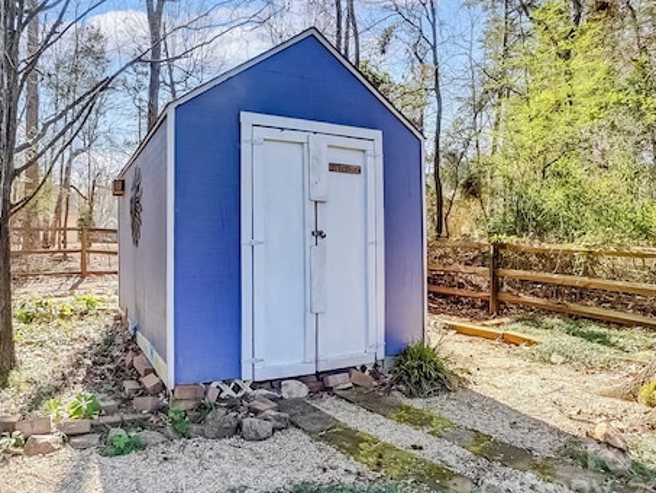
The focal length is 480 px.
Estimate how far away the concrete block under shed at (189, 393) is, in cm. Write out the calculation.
Endpoints: (172, 392), (205, 392)
Real size ≈ 24.1 cm
Size in the image = 205 − 172 = 33 px
Depth = focal length × real size / size in the image = 480 × 24.1 / 33 = 350.5 cm
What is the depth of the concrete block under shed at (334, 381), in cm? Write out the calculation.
Endpoints: (321, 380), (350, 378)
Real size ≈ 24.3 cm
Size in the image = √((350 − 321)² + (380 − 378)²) = 29 px
Depth = focal length × real size / size in the image = 480 × 24.3 / 29 = 402.2 cm
